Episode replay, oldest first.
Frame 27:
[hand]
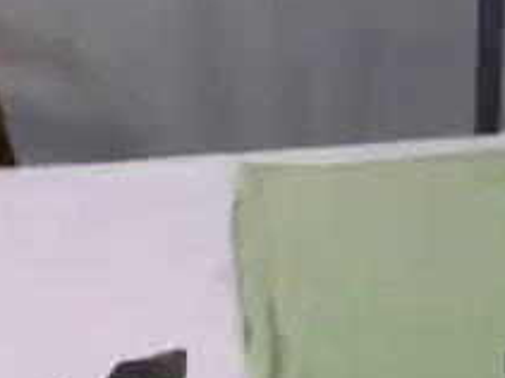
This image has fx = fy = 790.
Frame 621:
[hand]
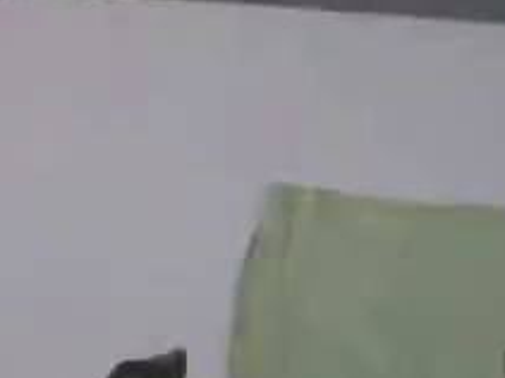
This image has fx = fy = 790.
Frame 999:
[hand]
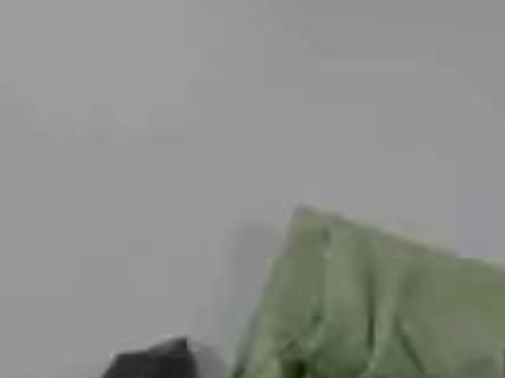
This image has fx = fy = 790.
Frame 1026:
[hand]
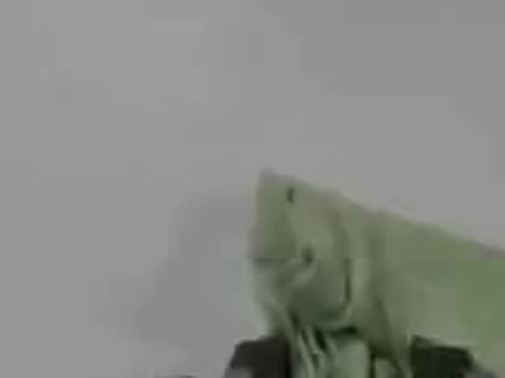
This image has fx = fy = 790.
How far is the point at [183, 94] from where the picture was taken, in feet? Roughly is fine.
1
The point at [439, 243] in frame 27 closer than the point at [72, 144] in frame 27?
Yes
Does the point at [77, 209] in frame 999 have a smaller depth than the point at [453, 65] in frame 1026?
Yes
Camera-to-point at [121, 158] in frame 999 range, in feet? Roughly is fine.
1
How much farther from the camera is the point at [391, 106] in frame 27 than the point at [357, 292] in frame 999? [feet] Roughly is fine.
6
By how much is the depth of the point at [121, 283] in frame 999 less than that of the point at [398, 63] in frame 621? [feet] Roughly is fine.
1
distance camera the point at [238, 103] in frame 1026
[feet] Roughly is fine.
1
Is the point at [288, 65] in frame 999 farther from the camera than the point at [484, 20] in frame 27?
No
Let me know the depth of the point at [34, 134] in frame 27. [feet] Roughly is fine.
7
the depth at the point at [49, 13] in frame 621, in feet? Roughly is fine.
2
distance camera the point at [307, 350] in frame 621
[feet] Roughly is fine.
1
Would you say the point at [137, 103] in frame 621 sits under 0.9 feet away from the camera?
No
